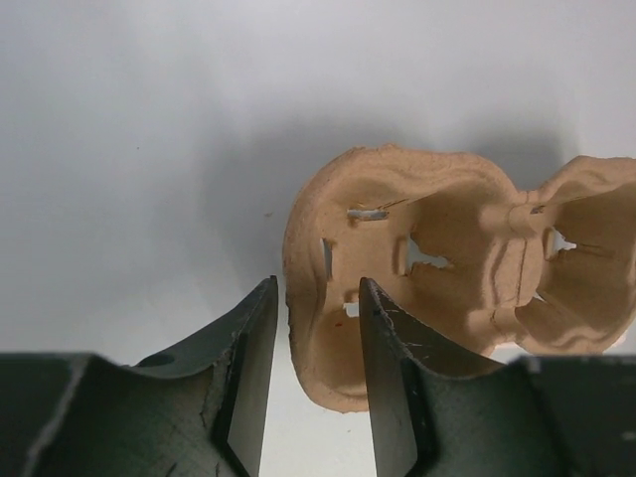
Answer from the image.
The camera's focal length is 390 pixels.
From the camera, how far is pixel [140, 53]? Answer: 13.7 centimetres
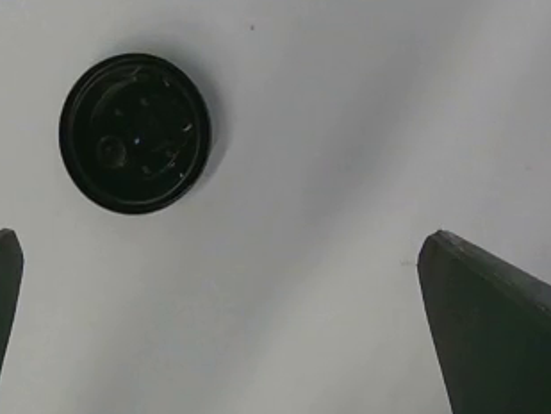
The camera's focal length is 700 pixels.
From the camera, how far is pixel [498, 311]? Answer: 11.1 centimetres
